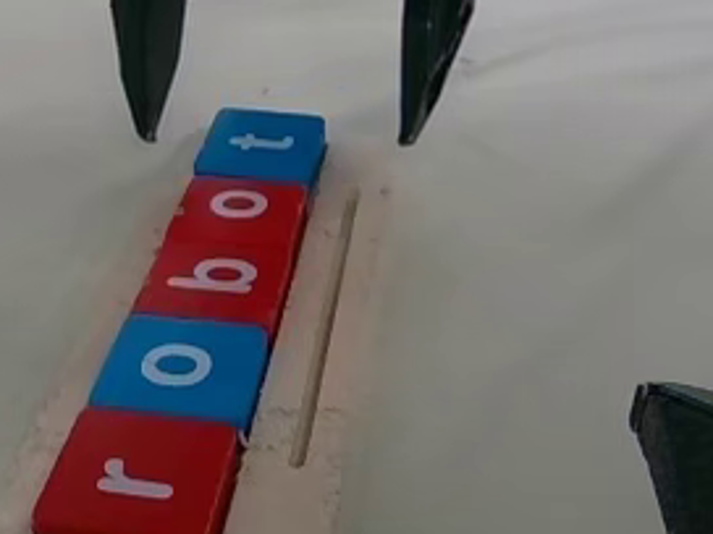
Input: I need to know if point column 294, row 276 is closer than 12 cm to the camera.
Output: No.
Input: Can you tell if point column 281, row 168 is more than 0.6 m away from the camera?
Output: No.
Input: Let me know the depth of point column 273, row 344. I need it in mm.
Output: 228 mm.
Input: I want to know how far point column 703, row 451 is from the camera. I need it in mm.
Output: 95 mm.
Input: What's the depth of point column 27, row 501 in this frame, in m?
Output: 0.184 m.
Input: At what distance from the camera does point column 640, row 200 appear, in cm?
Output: 30.2 cm.
